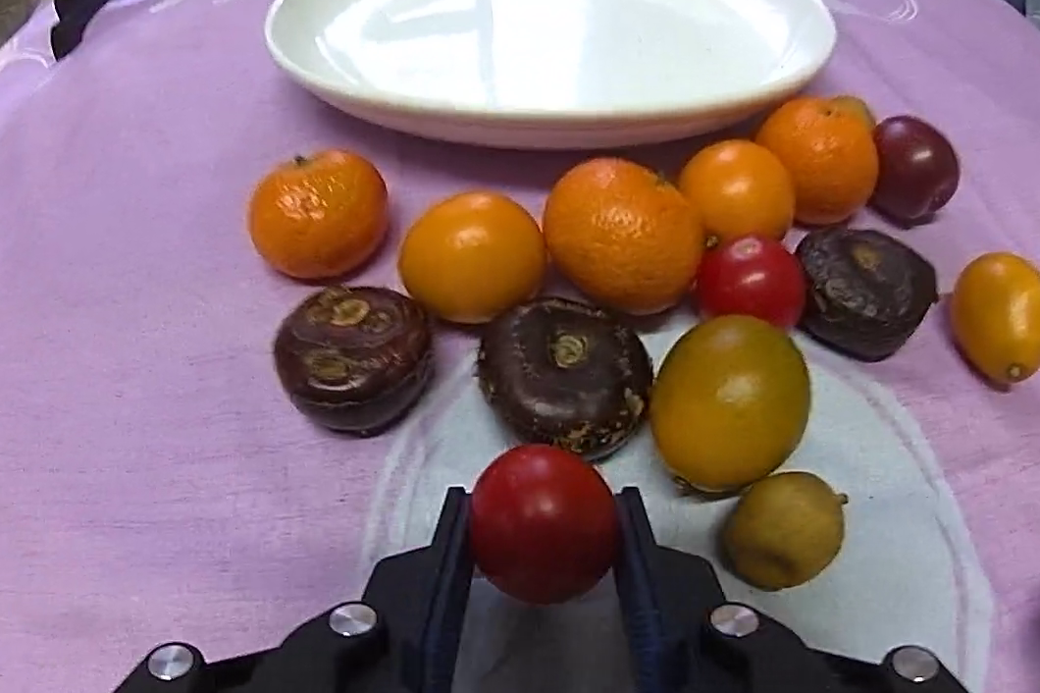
1. What does the tomato measure across? Use a full sentence.
The tomato is roughly 1.1 inches across.
2. Which one is closer to the lens, the tomato or the mandarins, in this image? Use a full sentence.
Comparing the tomato and the mandarins, the smaller distance from the camera belongs to the tomato.
3. Looking at this photo, what's the depth of the white plate? Use a full sentence.
From where the picture was taken, the white plate is about 10.2 inches away.
4. Say how far the white plate located at (549, 17) is from the tomato located at (544, 521). Use a full sentence.
As the crow flies, the white plate to the tomato is 9.8 inches.
